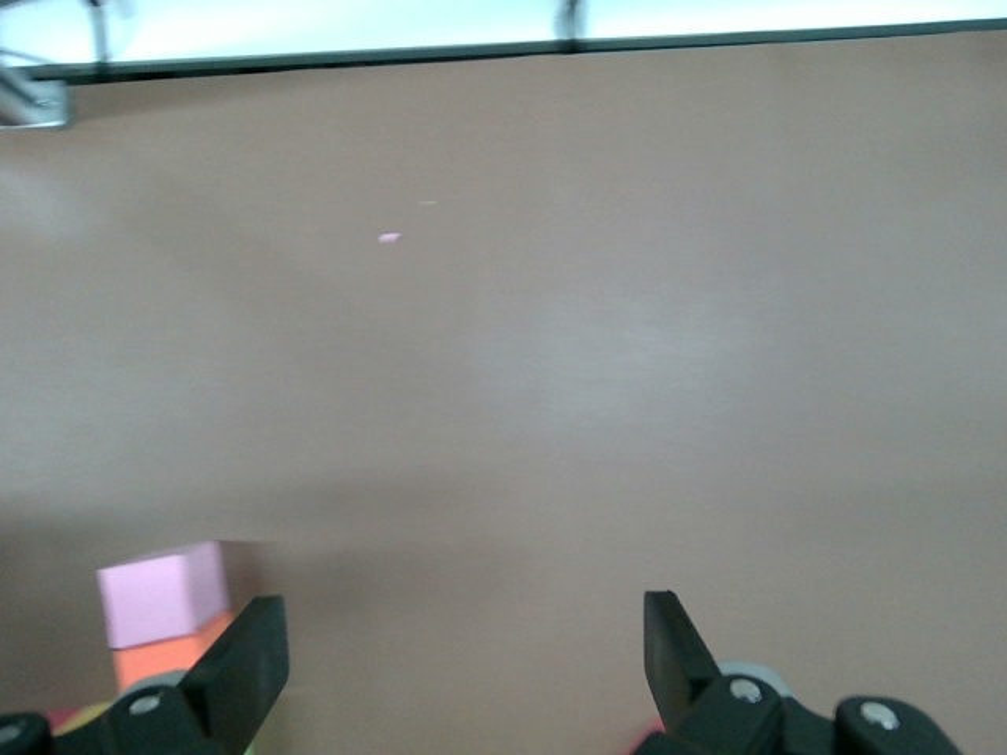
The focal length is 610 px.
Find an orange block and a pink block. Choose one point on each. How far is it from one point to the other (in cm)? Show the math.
Orange block: at (142, 661), depth ≈ 44.9 cm
Pink block: at (159, 596), depth ≈ 45.5 cm
Offset across the image ≈ 4.7 cm
Depth offset = 45.5 - 44.9 = 0.6 cm
Total distance = √(offset across the image² + depth offset²) = √(4.7² + 0.6²) = 4.7 cm
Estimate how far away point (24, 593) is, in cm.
50.8
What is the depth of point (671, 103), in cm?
55.4
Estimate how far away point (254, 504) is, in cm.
52.1
